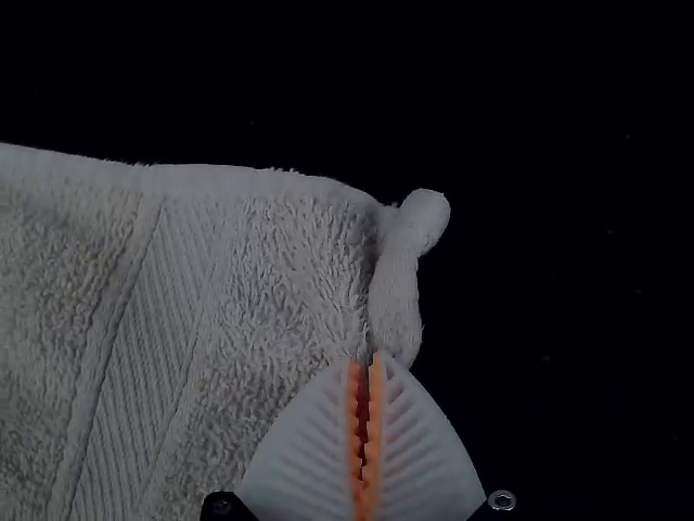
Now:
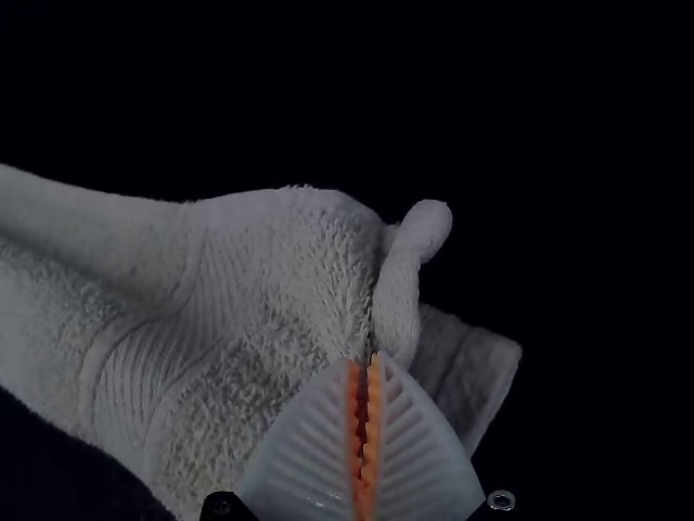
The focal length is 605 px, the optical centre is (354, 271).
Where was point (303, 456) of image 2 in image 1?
moved
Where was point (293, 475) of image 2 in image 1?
moved
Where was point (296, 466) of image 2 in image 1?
moved
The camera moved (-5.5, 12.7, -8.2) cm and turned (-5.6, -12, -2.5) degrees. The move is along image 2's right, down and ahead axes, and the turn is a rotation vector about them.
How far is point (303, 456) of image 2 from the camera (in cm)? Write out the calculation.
In image 1: it moved, so can't triangulate
Depth by eye: about 10.0 cm
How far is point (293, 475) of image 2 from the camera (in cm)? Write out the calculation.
In image 1: it moved, so can't triangulate
Depth by eye: about 9.7 cm
